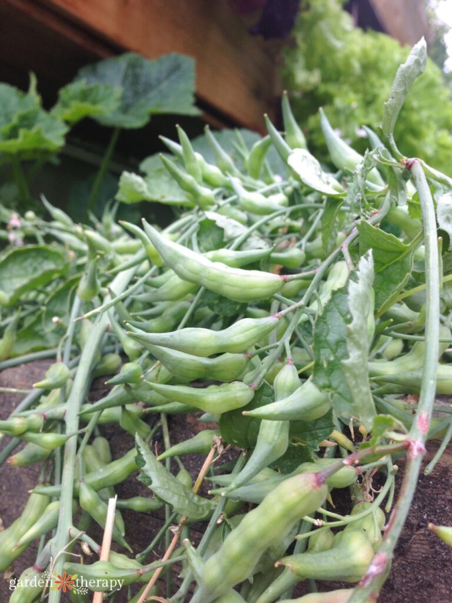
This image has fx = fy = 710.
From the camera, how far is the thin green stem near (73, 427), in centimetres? Estimated at 27.8 centimetres.
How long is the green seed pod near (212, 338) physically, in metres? It comes to about 0.047 metres.
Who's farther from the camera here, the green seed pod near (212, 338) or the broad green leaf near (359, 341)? It's the green seed pod.
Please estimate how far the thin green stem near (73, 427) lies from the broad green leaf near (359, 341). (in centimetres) approx 13.5 centimetres
